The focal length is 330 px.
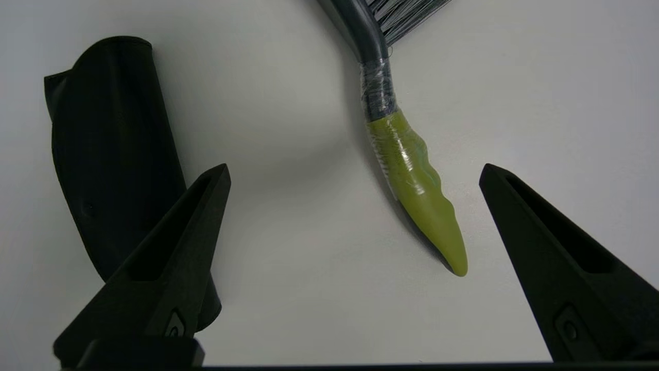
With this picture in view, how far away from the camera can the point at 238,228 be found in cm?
22.4

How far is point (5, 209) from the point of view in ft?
0.744

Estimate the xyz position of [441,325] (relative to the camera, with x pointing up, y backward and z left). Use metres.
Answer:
(-0.094, -0.231, -0.075)

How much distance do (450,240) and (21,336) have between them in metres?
0.314

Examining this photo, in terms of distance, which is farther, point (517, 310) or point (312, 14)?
point (517, 310)

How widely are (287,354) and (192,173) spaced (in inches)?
5.69

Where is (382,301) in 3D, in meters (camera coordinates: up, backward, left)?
(-0.077, -0.229, -0.033)

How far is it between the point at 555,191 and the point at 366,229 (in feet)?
0.404

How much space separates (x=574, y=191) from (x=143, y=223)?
26.5 cm

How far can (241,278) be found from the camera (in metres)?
0.231

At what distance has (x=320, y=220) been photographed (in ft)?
0.725

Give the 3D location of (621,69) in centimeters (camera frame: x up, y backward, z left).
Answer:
(7.2, -19.8, -17.3)

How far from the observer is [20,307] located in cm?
24.0

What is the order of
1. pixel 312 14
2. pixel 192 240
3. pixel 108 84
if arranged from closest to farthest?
pixel 192 240 < pixel 108 84 < pixel 312 14

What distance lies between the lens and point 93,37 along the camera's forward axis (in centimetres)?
20.5

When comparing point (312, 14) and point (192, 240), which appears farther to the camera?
point (312, 14)

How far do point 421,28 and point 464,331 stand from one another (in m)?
0.202

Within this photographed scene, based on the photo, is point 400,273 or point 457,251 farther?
point 400,273

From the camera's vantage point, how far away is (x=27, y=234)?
0.753 feet

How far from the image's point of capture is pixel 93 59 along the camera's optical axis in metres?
0.172

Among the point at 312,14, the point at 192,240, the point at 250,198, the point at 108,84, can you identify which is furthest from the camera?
the point at 250,198

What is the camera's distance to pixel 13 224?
229mm

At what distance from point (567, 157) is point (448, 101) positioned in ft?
0.277
